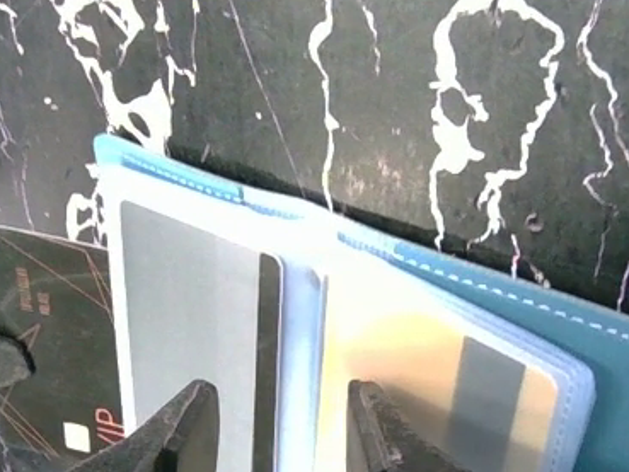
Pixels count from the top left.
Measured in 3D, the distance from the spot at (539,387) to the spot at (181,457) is 6.1 centimeters.
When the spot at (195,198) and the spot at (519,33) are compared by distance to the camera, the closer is the spot at (519,33).
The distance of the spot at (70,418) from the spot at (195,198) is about 13.3 centimeters.
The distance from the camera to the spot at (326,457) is 16.7 centimeters.
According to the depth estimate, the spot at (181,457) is 10.9 centimeters from the camera.
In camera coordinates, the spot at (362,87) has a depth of 14.9 centimeters.
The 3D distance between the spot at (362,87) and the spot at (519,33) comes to 3.4 centimeters.
